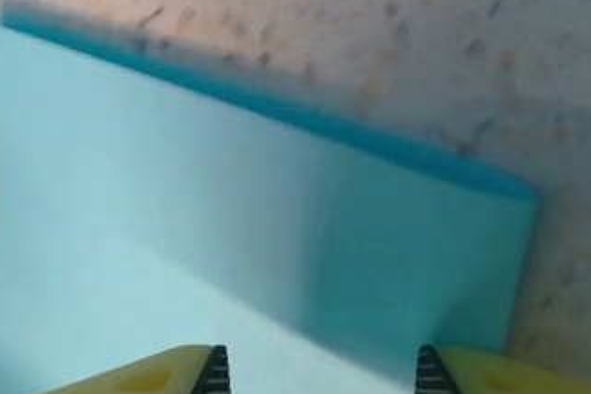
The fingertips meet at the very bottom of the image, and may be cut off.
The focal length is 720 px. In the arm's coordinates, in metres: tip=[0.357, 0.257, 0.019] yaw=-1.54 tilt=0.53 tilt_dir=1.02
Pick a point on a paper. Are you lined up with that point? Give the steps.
Paper: pixel (174, 207)
Going straight down, the gripper lands at: (355, 345)
Offset right in the image ≈ -0.030 m
Offset up in the image ≈ 0.017 m
Image right, in the arm's axes = (cos(yaw), sin(yaw)) = (cos(-1.54), sin(-1.54)) = (0.031, -1.000)
Image up, in the arm's axes = (-sin(yaw), cos(yaw)) = (1.000, 0.031)
Move = offset right × image right + offset up × image up = -0.030 × (0.031, -1.000) + 0.017 × (1.000, 0.031) = (0.016, 0.031) m
Target = tip + move = (0.357, 0.257) + (0.016, 0.031) = (0.373, 0.288) m
Length of the move = √(0.016² + 0.031²) = 0.035 m
Lined up (within 0.02 m)? 0.035 ≥ 0.02, so no
